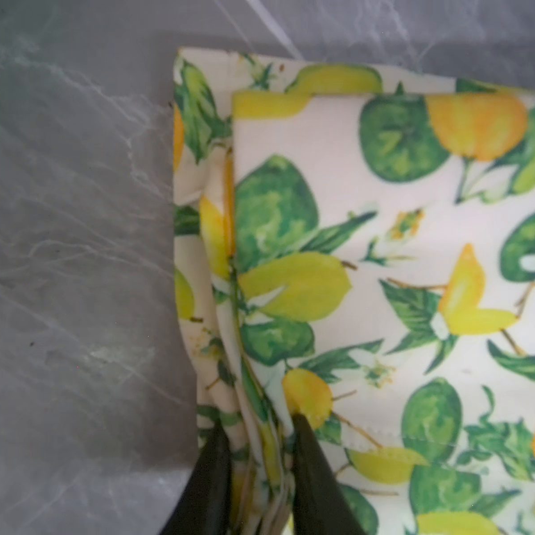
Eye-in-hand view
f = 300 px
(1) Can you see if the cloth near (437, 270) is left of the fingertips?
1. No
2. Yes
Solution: 1.
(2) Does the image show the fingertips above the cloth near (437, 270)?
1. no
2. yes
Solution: 1.
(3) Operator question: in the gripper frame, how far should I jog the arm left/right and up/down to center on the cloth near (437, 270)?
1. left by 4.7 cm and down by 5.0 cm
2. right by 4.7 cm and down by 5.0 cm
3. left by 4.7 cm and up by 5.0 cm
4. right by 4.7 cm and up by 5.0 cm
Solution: 4.
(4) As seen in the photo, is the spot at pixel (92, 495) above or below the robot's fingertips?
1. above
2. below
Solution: 2.
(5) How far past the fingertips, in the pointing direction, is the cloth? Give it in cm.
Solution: 0.9 cm.
